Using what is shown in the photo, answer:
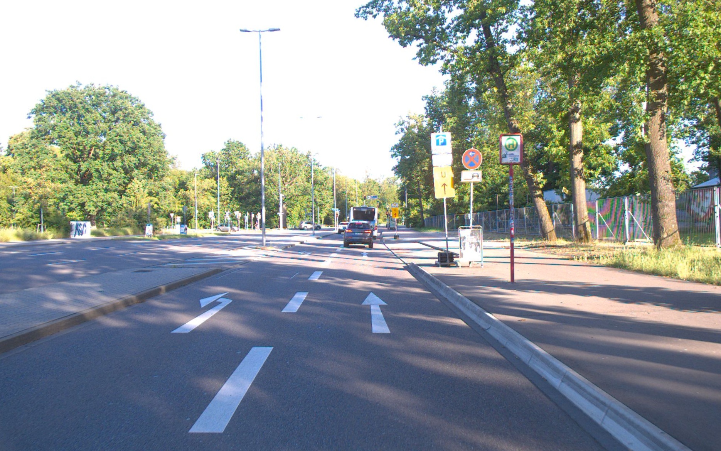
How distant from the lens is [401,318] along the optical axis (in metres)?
9.56

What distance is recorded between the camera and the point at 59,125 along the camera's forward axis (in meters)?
79.5

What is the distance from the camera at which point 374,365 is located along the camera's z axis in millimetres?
6524

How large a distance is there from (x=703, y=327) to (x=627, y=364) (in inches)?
92.7

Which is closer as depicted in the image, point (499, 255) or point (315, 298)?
point (315, 298)

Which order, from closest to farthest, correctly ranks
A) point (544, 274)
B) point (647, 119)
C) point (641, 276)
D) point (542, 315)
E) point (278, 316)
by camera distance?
point (542, 315) < point (278, 316) < point (641, 276) < point (544, 274) < point (647, 119)

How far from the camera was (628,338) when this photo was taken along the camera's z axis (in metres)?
6.91

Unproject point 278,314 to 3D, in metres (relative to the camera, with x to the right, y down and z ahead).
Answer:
(-1.31, 1.35, 9.99)

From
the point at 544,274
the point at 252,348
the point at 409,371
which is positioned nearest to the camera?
the point at 409,371

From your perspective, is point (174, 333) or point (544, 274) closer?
point (174, 333)

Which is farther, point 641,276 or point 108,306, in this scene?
point 641,276

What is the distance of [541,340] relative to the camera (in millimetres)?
7031

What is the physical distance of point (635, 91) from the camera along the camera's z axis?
1716 cm

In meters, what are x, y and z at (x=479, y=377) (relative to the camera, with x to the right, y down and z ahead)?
(1.16, 1.41, 6.09)

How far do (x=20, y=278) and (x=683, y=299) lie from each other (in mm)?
14835

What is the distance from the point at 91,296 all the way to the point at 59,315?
216 centimetres

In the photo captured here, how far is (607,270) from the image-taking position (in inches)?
593

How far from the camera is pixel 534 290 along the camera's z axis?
11.5m

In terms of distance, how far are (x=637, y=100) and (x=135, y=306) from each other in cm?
1456

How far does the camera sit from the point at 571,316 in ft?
28.0

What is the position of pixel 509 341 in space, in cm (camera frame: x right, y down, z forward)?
(186, 137, 774)

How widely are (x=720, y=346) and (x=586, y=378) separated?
2003 millimetres

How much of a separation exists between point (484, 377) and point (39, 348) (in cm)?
506
